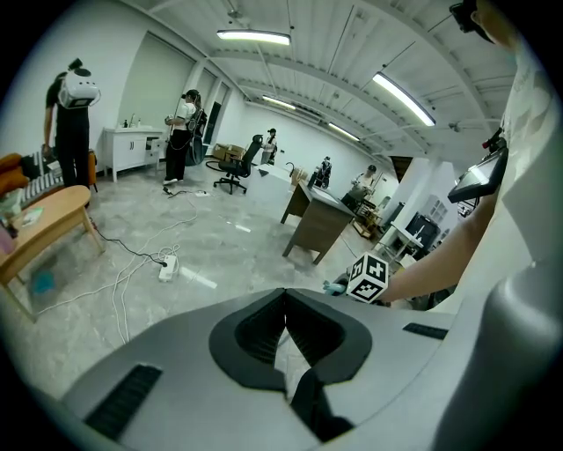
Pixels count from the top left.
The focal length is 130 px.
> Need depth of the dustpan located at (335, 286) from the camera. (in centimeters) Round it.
roughly 34 centimeters
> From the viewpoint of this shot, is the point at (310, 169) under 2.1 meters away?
no
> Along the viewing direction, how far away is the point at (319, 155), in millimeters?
roughly 4880 millimeters
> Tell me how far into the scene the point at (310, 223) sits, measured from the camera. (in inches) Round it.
roughly 50 inches
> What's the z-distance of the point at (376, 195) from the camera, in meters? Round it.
roughly 4.65 meters
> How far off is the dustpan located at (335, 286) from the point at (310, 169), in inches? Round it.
roughly 216 inches
